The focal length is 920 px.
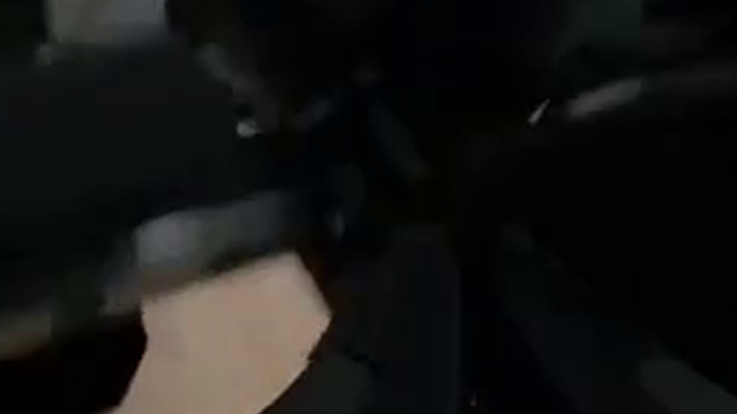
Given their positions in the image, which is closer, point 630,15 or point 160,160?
point 160,160

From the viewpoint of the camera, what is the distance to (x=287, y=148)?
0.128m

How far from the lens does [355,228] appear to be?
125mm

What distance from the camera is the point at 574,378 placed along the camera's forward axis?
0.229 ft

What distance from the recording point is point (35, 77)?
0.093m

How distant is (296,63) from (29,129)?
54 millimetres

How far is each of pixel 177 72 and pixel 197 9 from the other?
6.1cm

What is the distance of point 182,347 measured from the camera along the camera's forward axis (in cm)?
60.9

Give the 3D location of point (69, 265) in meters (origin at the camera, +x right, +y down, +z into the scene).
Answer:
(-0.031, 0.006, 0.096)

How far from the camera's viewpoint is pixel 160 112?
0.319 feet

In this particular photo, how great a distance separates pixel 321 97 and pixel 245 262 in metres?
0.025

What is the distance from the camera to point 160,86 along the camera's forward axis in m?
0.098

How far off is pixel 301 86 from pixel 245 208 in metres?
0.024

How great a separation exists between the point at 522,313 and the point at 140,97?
46 millimetres

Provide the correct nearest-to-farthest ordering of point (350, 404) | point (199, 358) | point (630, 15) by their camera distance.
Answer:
1. point (350, 404)
2. point (630, 15)
3. point (199, 358)

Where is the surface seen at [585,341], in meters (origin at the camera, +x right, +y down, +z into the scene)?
(0.017, 0.011, 0.075)

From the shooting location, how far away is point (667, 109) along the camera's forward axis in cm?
11.8

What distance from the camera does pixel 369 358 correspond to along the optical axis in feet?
0.237

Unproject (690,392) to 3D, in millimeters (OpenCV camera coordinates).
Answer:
(23, 13, 67)

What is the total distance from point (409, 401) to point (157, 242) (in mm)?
49

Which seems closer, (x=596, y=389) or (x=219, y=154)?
(x=596, y=389)

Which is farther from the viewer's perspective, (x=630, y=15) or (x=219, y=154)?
(x=630, y=15)

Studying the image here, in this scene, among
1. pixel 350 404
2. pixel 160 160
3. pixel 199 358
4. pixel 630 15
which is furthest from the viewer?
pixel 199 358
